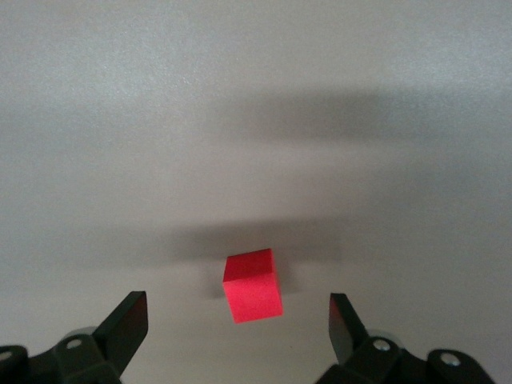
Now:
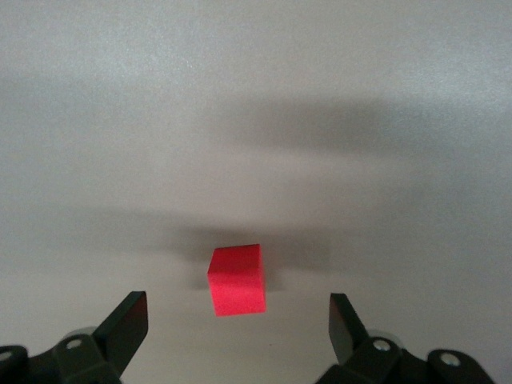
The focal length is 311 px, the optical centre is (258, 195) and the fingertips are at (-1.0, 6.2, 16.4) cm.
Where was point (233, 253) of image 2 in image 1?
[246, 259]
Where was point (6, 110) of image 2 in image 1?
[15, 142]
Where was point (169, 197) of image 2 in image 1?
[178, 210]
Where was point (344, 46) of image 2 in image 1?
[335, 47]
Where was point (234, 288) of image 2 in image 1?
[250, 294]
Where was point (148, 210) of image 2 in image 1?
[159, 225]
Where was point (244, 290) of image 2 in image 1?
[260, 295]
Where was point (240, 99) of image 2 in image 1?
[238, 109]
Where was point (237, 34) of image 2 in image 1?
[229, 46]
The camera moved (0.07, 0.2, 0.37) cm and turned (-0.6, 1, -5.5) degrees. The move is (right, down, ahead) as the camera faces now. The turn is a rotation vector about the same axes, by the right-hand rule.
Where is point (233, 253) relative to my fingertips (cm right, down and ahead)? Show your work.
In image 1: (246, 259)
Lens distortion: small
Without the rotation = (246, 259) rotated by (0.6, -1, 5.5) degrees = (235, 254)
Shift in x = 235 - 233 = 2 px, too small to triangulate
Estimated depth ≈ 21.4 cm
Right of the camera = (x - centre x) · depth / focal length = (233 - 258) · 21.4 / 311 = -1.7 cm
Down from the camera = (y - centre y) · depth / focal length = (253 - 195) · 21.4 / 311 = 4.0 cm
Offset = (right, down, depth) - fingertips = (-1.7, 4.0, 21.4) - (-1.0, 6.2, 16.4) = (-0.7, -2.2, 5.0) cm
Would the fingertips close on that exact spot? no
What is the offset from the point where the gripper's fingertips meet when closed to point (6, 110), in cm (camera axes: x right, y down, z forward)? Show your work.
In image 1: (15, 142)
Lens distortion: small
Without the rotation = (15, 142) rotated by (0.6, -1, 5.5) degrees = (12, 114)
Shift in x = 12 - 6 = 6 px, too small to triangulate
Estimated depth ≈ 20.0 cm
Right of the camera ≈ -16.4 cm
Down from the camera ≈ -5.5 cm
Offset = (right, down, depth) - fingertips = (-16.4, -5.5, 20.0) - (-1.0, 6.2, 16.4) = (-15.4, -11.7, 3.6) cm
Would the fingertips close on that exact spot? no
